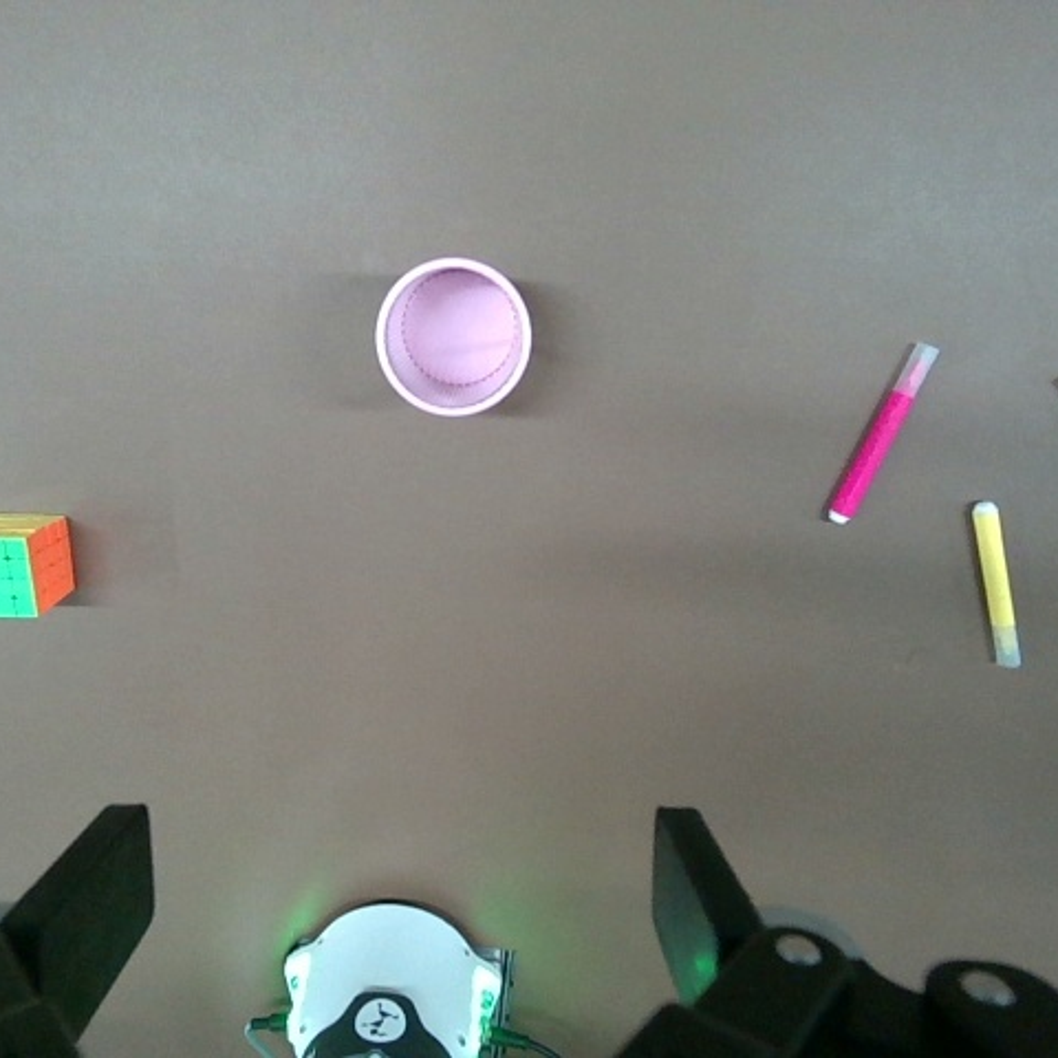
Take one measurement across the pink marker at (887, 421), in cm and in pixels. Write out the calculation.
True span ≈ 13.4 cm
Edge pixels: (835, 523), (927, 344)
Span in pixels = √((927 − 835)² + (523 − 344)²) = 201 px
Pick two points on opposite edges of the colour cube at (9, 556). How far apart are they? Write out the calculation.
True span ≈ 7.5 cm
Edge pixels: (9, 514), (9, 618)
Span in pixels = 618 − 514 = 104 px
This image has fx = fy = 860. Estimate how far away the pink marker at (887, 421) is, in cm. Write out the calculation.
Depth = focal length × true span / span in pixels = 860 × 13.4 / 201 = 57.3 cm
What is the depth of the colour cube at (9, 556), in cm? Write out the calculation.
Depth = focal length × true span / span in pixels = 860 × 7.5 / 104 = 62.0 cm
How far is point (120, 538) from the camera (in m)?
0.642
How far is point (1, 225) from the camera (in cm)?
57.7
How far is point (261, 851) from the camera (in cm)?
72.0
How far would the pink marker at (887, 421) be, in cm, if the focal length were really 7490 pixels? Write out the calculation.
Depth = focal length × true span / span in pixels = 7490 × 13.4 / 201 = 499.3 cm
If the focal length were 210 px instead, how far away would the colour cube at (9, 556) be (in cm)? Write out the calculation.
Depth = focal length × true span / span in pixels = 210 × 7.5 / 104 = 15.1 cm
